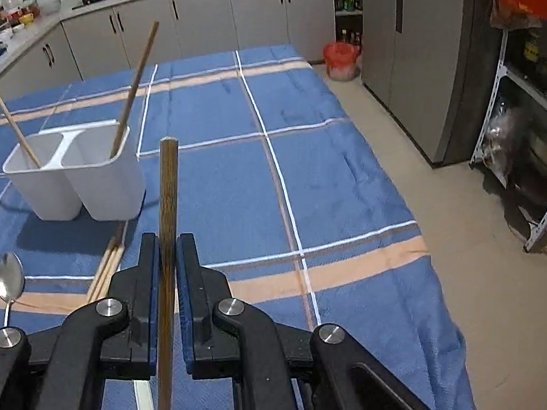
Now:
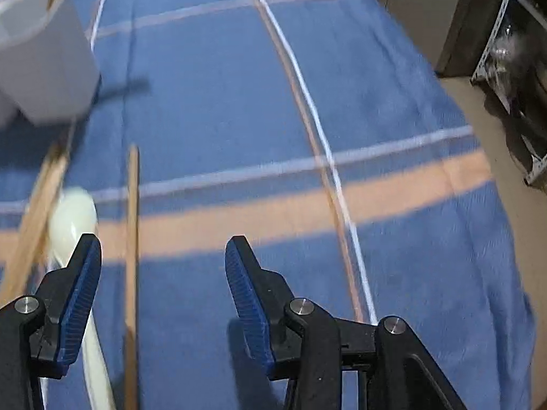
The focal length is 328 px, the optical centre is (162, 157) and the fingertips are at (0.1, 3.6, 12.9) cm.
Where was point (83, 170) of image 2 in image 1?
[133, 256]
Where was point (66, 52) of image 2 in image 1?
[125, 174]
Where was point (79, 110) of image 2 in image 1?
[132, 216]
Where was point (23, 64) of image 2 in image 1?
[98, 180]
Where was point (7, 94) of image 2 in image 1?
[77, 197]
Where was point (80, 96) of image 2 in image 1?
[133, 206]
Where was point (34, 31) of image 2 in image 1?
[111, 161]
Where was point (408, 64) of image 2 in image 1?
[368, 178]
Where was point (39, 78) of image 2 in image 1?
[107, 190]
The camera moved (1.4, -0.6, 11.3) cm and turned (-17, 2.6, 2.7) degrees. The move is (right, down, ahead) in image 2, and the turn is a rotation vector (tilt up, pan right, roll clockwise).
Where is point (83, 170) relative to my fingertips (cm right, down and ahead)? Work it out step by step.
Same point in image 1: (133, 256)
Lens distortion: small
With the camera's turn undone = (133, 256) rotated by (17, -2.6, -2.7) degrees = (122, 158)
Shift in x = 122 - 83 = 39 px
Pixels from centre = 122 - 162 = -40 px
Depth = (focal length × move right - pixels from centre × move ahead) / shift = (328 × 1.4 - (-40) × 11.3) / 39 = (459.2 - (-452)) / 39 = 911.2 / 39 = 23.4 cm
Right of the camera ≈ -5.8 cm
Down from the camera ≈ 1.0 cm
From the fingertips = (right, down, depth) - fingertips = (-5.8, 1.0, 23.4) - (0.1, 3.6, 12.9) = (-5.9, -2.6, 10.5) cm
If I closed now, would that point be between the fingertips? no
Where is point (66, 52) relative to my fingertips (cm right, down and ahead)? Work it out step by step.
Same point in image 1: (125, 174)
Lens distortion: too large to triangulate
Depth ≈ 21.7 cm
Right of the camera ≈ -6.8 cm
Down from the camera ≈ -7.4 cm
From the fingertips = (right, down, depth) - fingertips = (-6.8, -7.4, 21.7) - (0.1, 3.6, 12.9) = (-6.9, -11.0, 8.8) cm
If I closed now, would that point be between the fingertips? no
